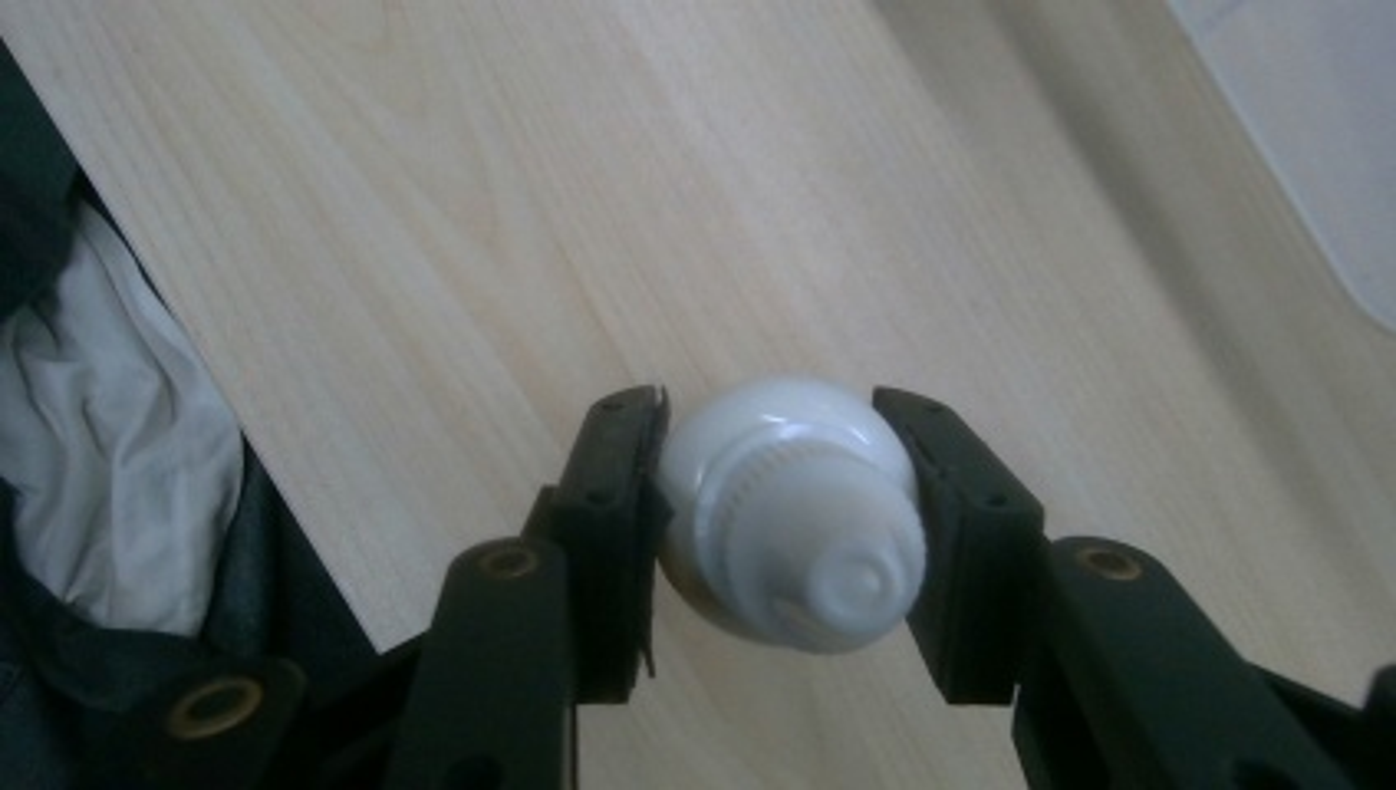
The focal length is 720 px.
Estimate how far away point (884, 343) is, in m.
0.15
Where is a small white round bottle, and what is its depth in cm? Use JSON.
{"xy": [788, 508], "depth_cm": 7.2}
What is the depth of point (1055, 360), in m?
0.15
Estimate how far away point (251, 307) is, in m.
0.14
